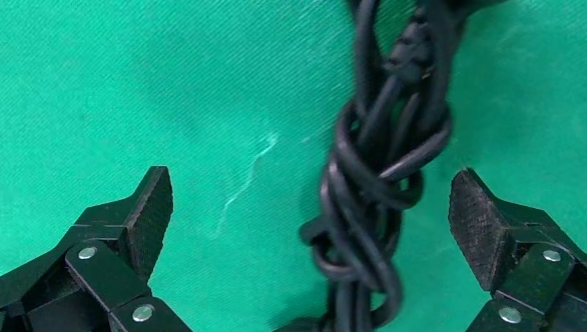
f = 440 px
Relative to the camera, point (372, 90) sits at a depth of 15 cm.
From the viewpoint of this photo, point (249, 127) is 18 cm away.
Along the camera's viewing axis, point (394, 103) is 14 cm out.
